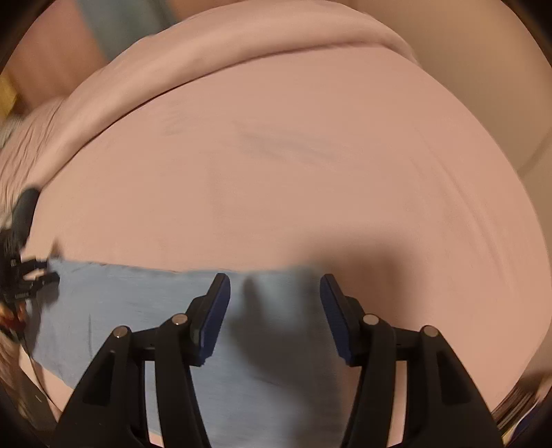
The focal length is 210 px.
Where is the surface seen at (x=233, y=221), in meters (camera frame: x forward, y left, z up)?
(0.203, 0.041, 0.004)

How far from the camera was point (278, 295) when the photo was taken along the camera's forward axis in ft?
0.556

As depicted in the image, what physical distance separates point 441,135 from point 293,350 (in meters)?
0.320

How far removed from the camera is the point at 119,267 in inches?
7.90

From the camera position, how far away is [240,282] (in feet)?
0.584

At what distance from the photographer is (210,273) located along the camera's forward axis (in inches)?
7.27

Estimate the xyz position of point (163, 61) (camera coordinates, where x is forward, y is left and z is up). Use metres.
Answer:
(0.316, 0.251, 0.365)

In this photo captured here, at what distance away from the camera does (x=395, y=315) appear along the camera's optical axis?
5.79 inches

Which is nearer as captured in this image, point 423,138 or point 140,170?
point 423,138

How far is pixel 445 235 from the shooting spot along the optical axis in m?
0.164

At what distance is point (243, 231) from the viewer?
19.7cm

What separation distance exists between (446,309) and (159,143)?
42.2cm

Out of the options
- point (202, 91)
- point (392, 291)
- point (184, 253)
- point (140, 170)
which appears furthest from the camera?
point (202, 91)

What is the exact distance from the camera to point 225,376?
0.145 meters

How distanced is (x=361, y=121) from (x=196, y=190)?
22.1 cm

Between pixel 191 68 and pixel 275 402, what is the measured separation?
56.0 centimetres

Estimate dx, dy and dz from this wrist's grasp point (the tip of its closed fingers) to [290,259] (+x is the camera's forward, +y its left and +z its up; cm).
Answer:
(5.2, -1.1, 0.8)

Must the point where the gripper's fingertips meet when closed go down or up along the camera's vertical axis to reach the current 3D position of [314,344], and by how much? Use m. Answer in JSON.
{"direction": "down", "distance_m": 0.058}

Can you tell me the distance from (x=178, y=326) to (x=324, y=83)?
357 mm

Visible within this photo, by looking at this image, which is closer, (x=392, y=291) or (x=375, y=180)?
(x=392, y=291)

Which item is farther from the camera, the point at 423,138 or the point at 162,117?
the point at 162,117

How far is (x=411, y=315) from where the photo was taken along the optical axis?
144 mm

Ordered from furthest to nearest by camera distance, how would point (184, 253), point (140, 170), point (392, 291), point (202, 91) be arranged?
point (202, 91) → point (140, 170) → point (184, 253) → point (392, 291)

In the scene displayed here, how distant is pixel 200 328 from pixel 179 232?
0.511 ft

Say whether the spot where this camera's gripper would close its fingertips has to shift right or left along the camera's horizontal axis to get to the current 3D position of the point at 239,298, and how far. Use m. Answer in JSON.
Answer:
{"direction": "left", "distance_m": 0.032}

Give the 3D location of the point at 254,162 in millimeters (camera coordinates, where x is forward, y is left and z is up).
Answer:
(229, 24, 70)

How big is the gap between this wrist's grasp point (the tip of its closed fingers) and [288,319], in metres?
0.051
